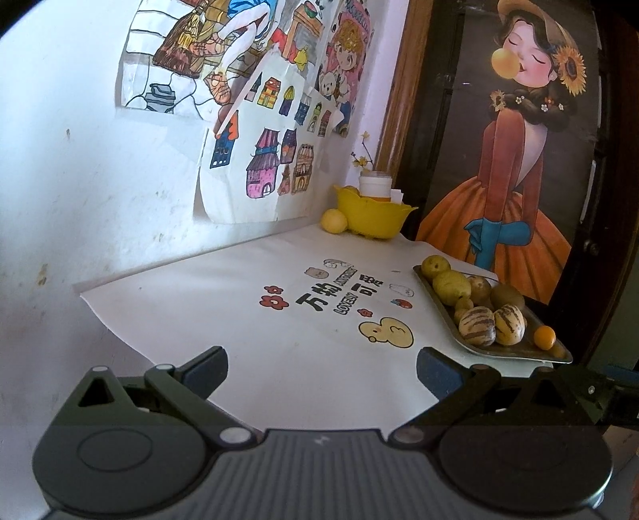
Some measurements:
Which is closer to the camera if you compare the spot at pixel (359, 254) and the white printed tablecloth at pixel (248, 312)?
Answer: the white printed tablecloth at pixel (248, 312)
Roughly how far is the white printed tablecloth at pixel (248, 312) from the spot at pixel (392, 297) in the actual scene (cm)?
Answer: 21.0 centimeters
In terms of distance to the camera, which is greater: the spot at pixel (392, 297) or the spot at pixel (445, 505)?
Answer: the spot at pixel (392, 297)
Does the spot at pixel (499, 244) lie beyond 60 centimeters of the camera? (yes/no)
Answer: yes
